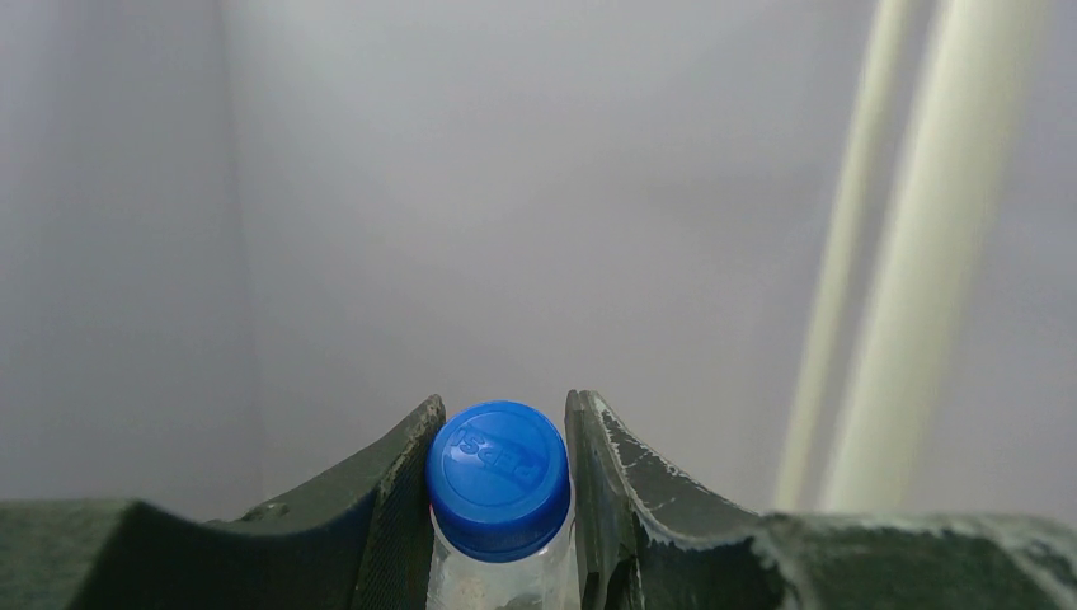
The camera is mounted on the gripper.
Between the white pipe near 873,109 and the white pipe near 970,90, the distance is 0.075 m.
